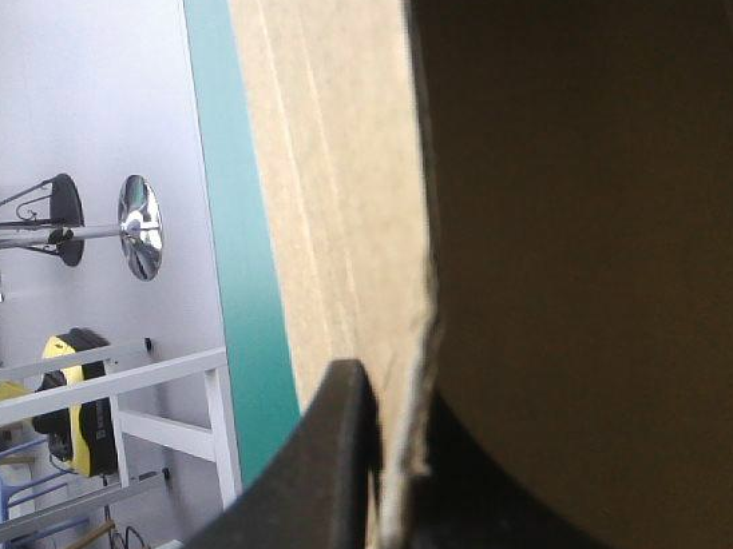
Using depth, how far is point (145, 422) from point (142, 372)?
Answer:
2.5 feet
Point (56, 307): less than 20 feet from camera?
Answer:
yes
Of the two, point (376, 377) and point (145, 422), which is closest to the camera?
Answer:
point (376, 377)
